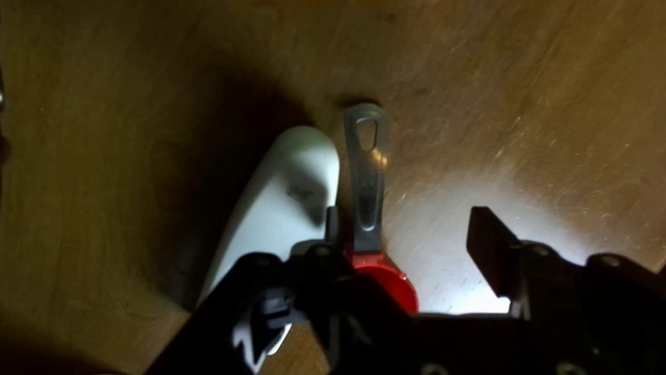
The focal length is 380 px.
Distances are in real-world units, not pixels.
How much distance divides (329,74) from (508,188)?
114 mm

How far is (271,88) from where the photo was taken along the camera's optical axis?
16.0cm

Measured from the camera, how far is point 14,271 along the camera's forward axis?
0.186 meters

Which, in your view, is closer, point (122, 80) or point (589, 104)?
point (122, 80)

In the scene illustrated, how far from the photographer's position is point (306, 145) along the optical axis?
0.154 meters

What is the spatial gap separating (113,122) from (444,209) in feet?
0.530

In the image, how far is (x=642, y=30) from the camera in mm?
171

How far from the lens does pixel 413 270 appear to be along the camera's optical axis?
222 mm

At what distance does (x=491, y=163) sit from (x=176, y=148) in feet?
0.495

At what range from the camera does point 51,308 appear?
0.200 meters

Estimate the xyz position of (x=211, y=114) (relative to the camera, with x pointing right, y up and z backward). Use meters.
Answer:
(-0.053, 0.032, -0.162)

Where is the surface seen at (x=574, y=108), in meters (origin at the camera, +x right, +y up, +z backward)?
(0.116, 0.039, -0.185)

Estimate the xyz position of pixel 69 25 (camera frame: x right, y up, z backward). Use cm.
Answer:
(-9.6, 5.9, -13.9)

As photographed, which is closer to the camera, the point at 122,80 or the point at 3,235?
the point at 122,80

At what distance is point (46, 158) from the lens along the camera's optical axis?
16.1 centimetres

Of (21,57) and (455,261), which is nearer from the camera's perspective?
(21,57)

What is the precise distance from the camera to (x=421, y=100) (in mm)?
171

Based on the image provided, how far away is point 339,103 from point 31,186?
0.455 ft

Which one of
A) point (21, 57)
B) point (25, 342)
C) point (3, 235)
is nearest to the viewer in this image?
point (21, 57)

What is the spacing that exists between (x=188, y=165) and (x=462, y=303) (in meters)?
0.183

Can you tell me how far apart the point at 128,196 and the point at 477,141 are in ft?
0.546

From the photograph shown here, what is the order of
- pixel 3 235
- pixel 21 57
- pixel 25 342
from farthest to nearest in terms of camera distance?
pixel 25 342 > pixel 3 235 > pixel 21 57

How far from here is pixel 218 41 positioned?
148 millimetres
